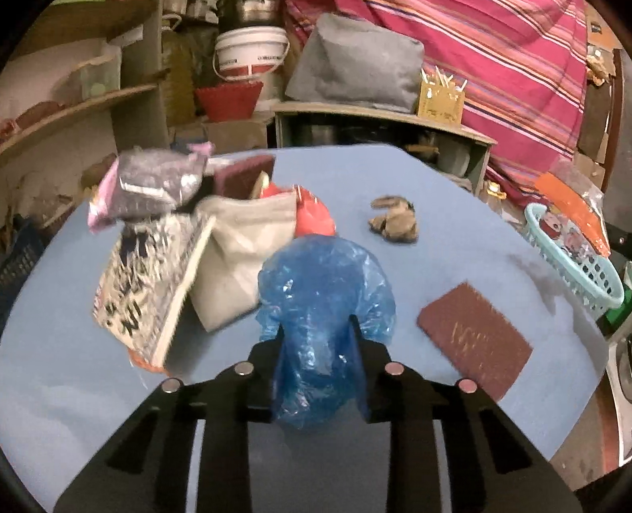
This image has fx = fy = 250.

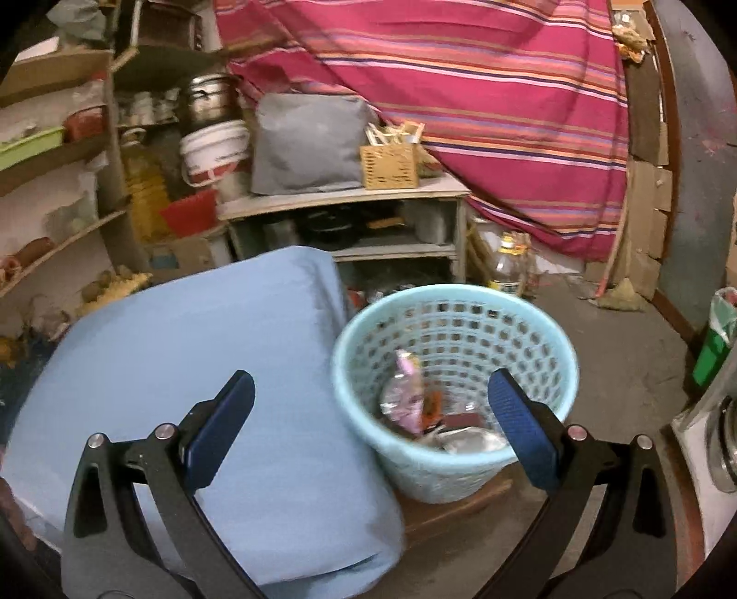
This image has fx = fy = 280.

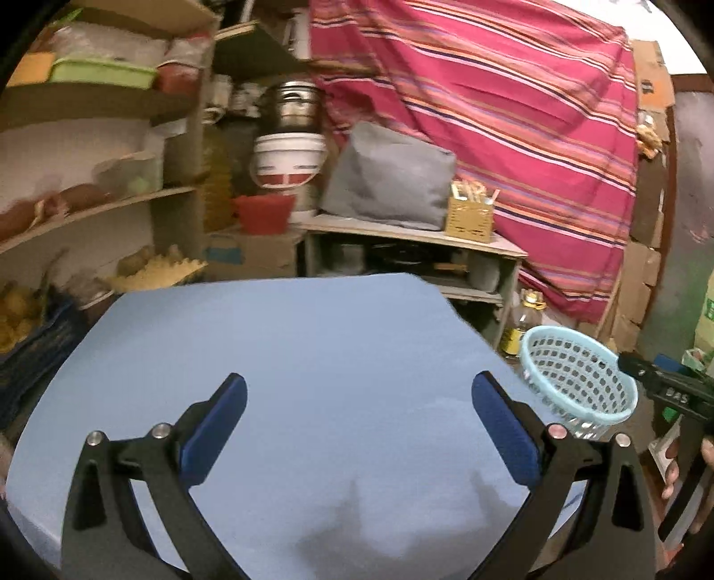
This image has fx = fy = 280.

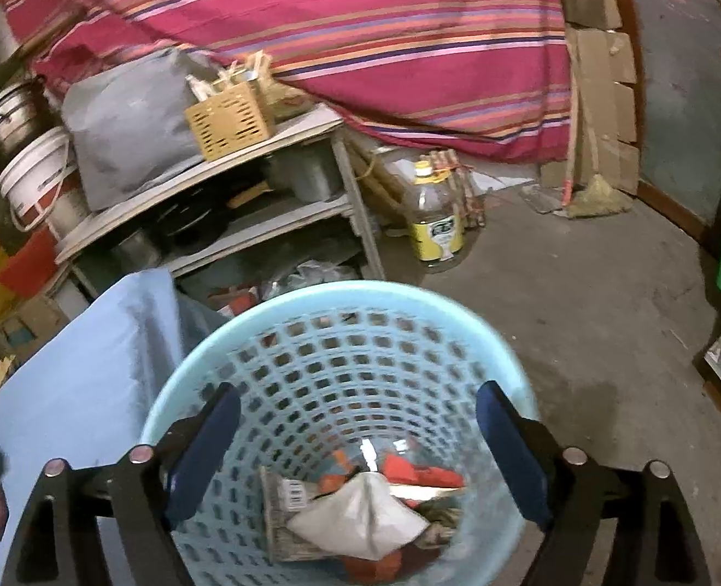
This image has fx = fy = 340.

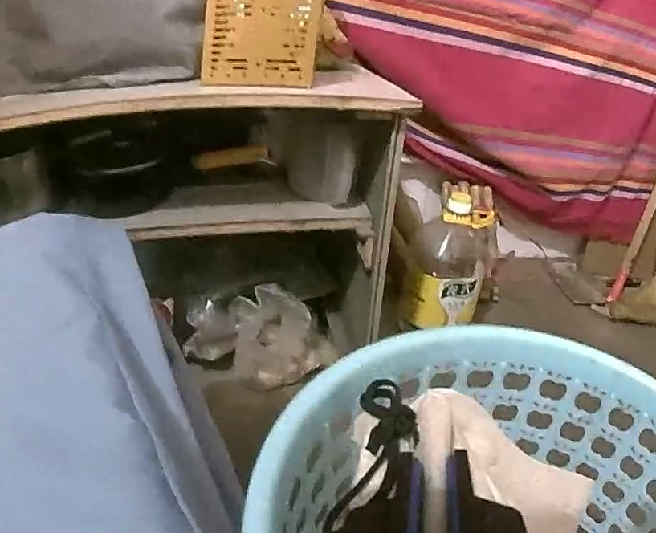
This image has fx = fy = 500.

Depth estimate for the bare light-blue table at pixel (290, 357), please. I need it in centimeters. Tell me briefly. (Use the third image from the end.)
It's roughly 36.2 centimeters from the lens.
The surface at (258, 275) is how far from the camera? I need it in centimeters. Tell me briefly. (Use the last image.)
I'd estimate 95.8 centimeters.
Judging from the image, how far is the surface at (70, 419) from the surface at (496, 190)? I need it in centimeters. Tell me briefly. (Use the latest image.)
They're about 116.7 centimeters apart.
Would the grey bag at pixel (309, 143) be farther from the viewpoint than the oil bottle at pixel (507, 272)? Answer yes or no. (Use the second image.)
no
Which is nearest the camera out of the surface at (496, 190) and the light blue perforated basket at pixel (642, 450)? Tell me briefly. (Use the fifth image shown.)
The light blue perforated basket at pixel (642, 450) is the nearer one.
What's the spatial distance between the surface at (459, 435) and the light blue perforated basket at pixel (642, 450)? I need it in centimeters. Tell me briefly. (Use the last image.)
It comes to 18.7 centimeters.
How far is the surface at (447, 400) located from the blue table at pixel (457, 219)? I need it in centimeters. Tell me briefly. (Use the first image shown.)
I'd say 27.0 centimeters.
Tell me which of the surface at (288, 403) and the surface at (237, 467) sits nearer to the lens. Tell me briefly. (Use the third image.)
That's the surface at (237, 467).
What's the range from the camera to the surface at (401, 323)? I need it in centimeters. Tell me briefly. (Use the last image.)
Approximately 108.2 centimeters.
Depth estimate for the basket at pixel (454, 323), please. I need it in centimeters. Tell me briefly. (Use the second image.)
Maybe 38.7 centimeters.
